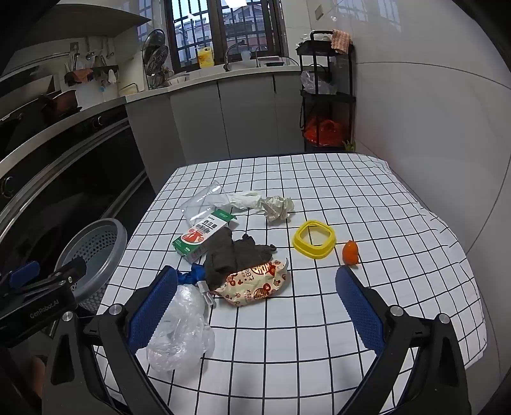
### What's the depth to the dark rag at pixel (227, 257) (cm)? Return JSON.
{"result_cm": 28.7}

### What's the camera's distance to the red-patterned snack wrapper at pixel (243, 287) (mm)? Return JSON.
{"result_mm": 255}

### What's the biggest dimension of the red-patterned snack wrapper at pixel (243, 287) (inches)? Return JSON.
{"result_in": 3.7}

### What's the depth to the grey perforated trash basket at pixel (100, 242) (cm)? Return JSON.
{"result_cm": 45.8}

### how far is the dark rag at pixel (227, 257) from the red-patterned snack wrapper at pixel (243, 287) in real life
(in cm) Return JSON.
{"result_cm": 5.5}

